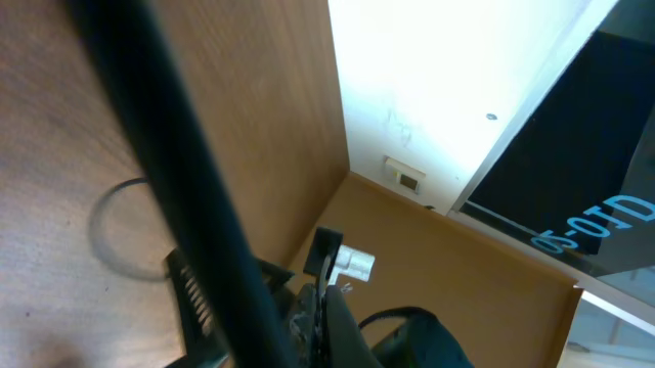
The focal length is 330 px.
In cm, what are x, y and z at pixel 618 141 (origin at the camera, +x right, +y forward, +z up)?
(49.9, 56.5, 7.4)

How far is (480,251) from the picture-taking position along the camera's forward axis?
1054 millimetres

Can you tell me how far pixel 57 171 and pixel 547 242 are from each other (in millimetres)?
1122

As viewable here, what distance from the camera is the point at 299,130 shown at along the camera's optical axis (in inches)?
28.12

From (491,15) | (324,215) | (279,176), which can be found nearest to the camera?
(491,15)

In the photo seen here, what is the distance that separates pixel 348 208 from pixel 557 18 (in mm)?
838

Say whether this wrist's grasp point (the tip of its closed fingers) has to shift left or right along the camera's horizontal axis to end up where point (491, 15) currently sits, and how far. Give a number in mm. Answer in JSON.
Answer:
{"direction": "right", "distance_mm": 225}

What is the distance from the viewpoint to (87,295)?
417 mm

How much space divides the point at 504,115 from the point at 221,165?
50.1 cm

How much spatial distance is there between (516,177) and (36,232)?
87.7cm

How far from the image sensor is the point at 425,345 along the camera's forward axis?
217 millimetres

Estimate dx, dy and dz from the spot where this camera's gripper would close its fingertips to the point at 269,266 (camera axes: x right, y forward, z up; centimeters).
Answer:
(-6.0, 24.8, -5.1)

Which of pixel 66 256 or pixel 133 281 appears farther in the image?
pixel 133 281

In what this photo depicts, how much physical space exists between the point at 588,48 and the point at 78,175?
2.162ft

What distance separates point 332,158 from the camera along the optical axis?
98.6 centimetres

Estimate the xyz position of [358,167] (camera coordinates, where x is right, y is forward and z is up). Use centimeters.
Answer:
(10.5, 115.3, 6.0)

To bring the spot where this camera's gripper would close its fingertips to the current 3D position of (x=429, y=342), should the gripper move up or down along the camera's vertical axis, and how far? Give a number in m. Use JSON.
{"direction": "down", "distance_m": 0.072}

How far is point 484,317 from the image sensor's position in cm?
97.2

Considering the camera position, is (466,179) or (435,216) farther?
(435,216)

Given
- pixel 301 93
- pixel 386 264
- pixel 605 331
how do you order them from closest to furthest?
pixel 301 93 → pixel 386 264 → pixel 605 331

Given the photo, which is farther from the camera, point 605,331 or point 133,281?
point 605,331

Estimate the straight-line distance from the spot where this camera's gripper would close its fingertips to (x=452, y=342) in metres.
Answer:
0.181

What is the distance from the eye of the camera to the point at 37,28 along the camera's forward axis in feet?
0.831

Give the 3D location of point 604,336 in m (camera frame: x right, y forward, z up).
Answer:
(1.268, 1.511, -0.701)

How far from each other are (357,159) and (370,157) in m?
0.078

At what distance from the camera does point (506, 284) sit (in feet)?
3.293

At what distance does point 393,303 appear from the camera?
1019 millimetres
